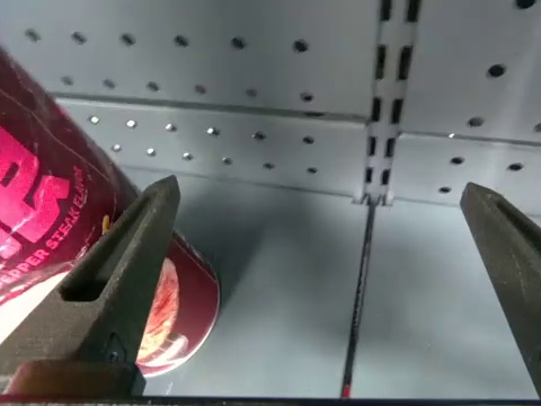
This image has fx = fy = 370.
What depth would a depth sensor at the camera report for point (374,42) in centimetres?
12.8 cm
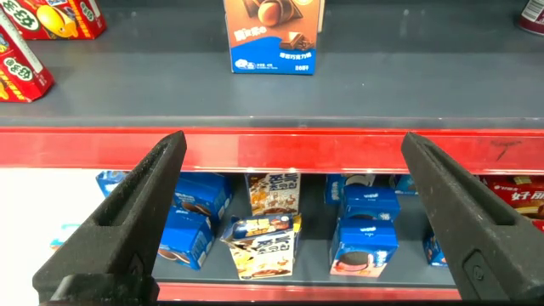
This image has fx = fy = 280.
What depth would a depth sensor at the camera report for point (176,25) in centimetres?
36.6 cm
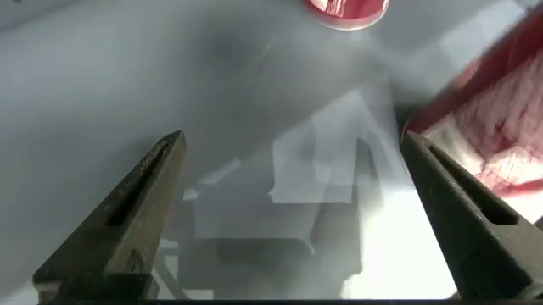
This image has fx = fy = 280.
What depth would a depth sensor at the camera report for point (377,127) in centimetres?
16.2 cm
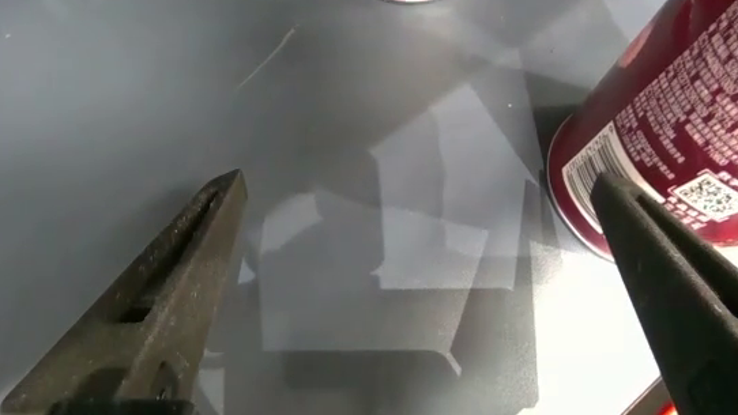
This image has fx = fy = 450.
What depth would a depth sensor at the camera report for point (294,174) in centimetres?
14.9 cm
